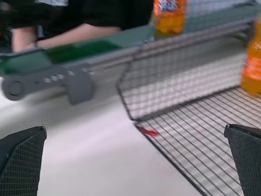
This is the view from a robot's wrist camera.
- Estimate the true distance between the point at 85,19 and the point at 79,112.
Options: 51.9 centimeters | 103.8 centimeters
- 51.9 centimeters
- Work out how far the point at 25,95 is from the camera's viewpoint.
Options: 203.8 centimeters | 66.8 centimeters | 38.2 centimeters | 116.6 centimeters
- 38.2 centimeters
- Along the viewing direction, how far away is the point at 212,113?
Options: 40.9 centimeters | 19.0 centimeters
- 40.9 centimeters
